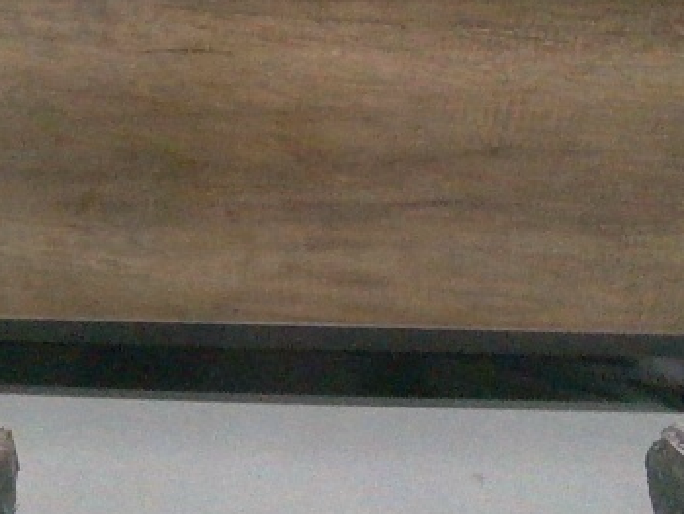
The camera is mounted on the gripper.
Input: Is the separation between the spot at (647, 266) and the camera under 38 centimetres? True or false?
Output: false
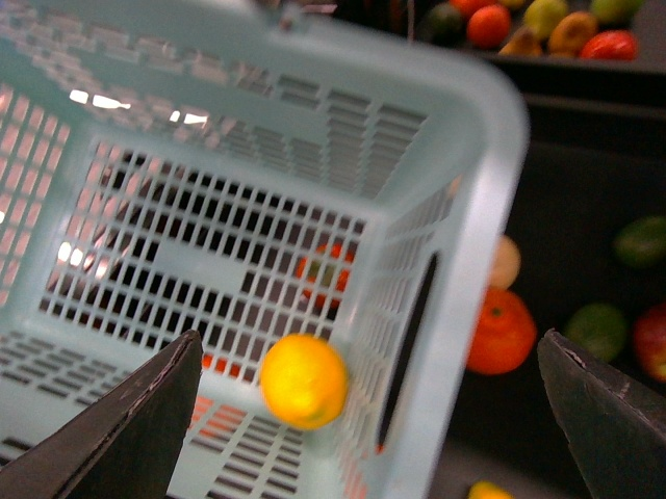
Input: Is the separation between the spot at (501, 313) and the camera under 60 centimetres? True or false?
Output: true
